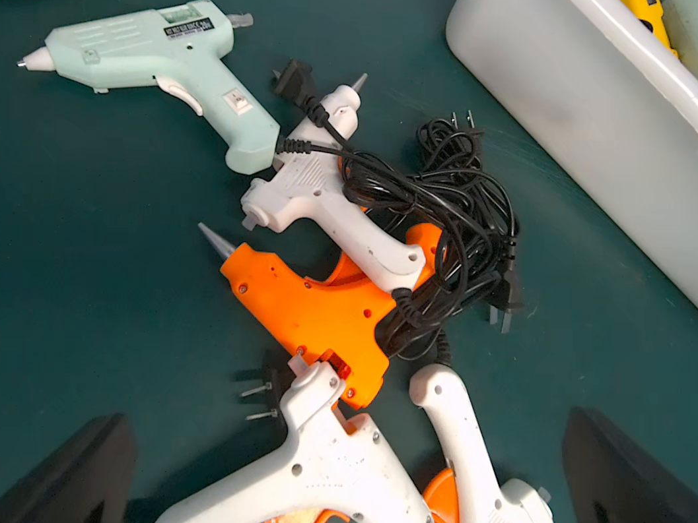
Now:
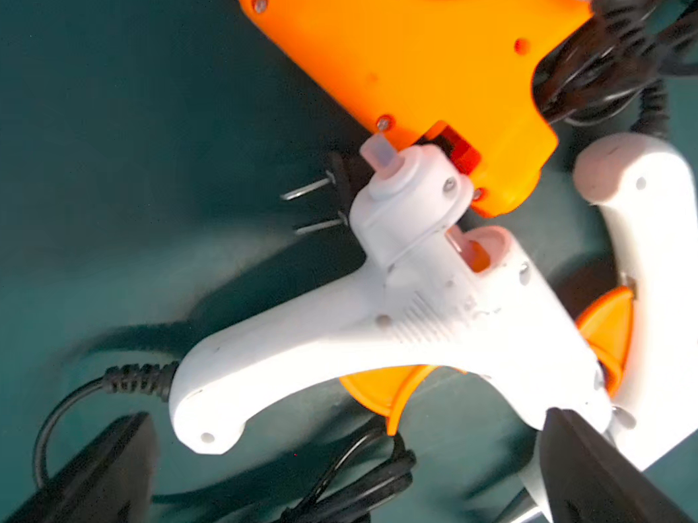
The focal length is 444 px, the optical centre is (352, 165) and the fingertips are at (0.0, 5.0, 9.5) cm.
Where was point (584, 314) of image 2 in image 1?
[427, 488]
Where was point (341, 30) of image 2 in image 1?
[281, 302]
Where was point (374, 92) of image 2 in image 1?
[296, 333]
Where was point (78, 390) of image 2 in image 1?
out of view
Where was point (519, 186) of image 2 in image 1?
[371, 387]
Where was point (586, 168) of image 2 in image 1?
[413, 385]
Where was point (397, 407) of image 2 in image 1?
out of view
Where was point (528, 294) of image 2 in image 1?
[379, 451]
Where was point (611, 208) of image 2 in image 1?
[427, 407]
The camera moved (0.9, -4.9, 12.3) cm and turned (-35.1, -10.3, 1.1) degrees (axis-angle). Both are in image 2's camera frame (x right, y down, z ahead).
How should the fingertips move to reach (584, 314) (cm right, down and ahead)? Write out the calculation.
Same point in image 1: (427, 488)
Lens distortion: small, but non-square pixels can throw off triangulation
Depth ~ 15.3 cm
Right of the camera ~ 8.0 cm
Down from the camera ~ 4.8 cm
Offset = (right, down, depth) - fingertips = (8.0, 4.8, 15.3) - (0.0, 5.0, 9.5) = (8.0, -0.2, 5.8) cm
Between the fingers? no
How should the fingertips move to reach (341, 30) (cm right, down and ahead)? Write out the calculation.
Same point in image 1: (281, 302)
Lens distortion: small
With the camera's turn undone = (281, 302) rotated by (35.1, 10.3, -1.1) degrees = (364, 21)
Disparity in x = 364 - 341 = 23 px
Pixels from centre = 364 - 352 = 12 px
Depth = (focal length * move right - pixels from centre * move ahead) / disparity = (444 * 0.9 - 12 * 12.3) / 23 = (399.6 - 147.6) / 23 = 252 / 23 = 11.0 cm
Right of the camera = (x - centre x) * depth / focal length = (341 - 352) * 11.0 / 444 = -0.3 cm
Down from the camera = (y - centre y) * depth / focal length = (30 - 165) * 11.0 / 444 = -3.3 cm
Offset = (right, down, depth) - fingertips = (-0.3, -3.3, 11.0) - (0.0, 5.0, 9.5) = (-0.3, -8.3, 1.5) cm
Between the fingers? no
